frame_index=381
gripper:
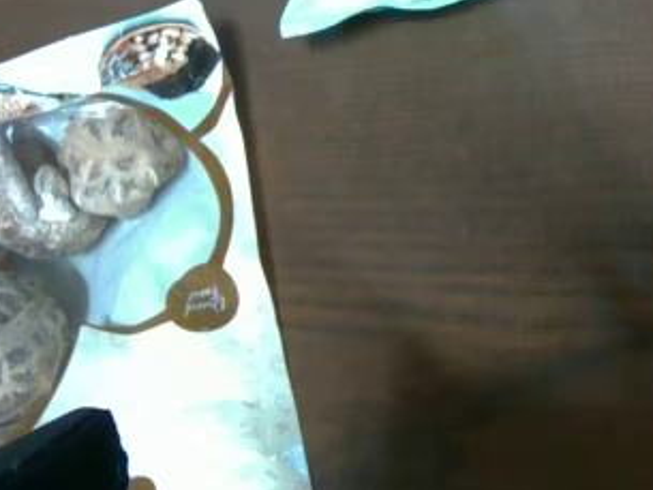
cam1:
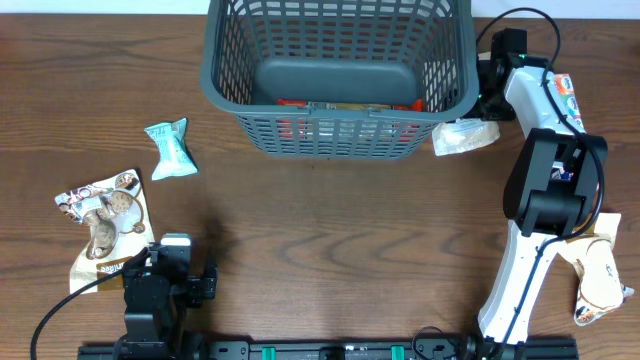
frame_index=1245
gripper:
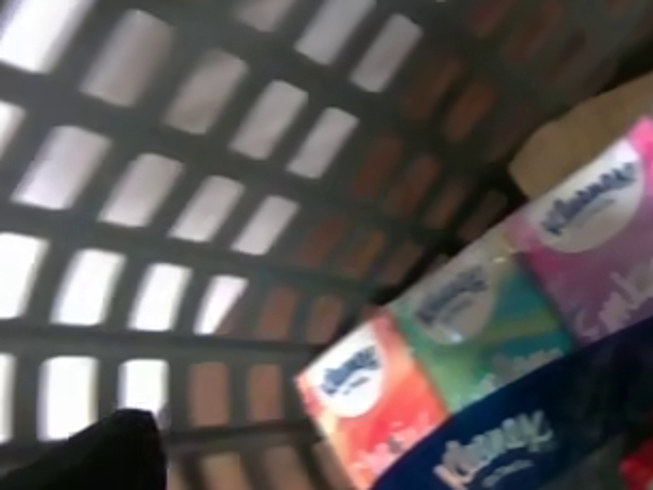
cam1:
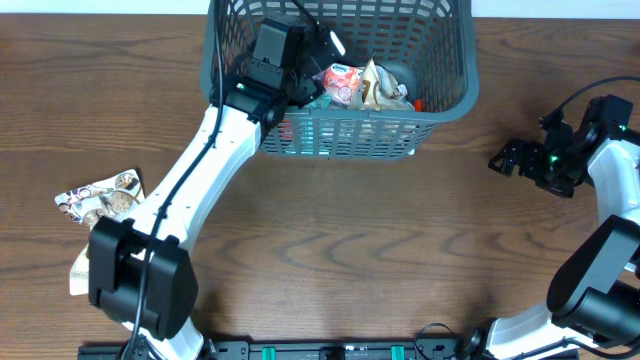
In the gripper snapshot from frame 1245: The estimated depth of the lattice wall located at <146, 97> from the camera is nineteen centimetres.
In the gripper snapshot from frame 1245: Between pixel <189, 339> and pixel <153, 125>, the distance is eight centimetres.
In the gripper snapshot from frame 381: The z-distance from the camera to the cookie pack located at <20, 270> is twenty-four centimetres.
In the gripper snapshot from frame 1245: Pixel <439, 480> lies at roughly twenty-one centimetres from the camera.
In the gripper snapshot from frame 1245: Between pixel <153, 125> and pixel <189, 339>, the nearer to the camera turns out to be pixel <153, 125>.
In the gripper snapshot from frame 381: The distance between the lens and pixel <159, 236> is twenty-five centimetres.
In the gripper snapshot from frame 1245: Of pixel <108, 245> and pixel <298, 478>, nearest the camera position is pixel <108, 245>.
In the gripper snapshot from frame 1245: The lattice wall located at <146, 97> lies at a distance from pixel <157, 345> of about eight centimetres.
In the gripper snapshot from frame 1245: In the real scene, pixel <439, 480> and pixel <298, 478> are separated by five centimetres, point to point.
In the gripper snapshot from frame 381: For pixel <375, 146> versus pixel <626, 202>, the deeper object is pixel <375, 146>.
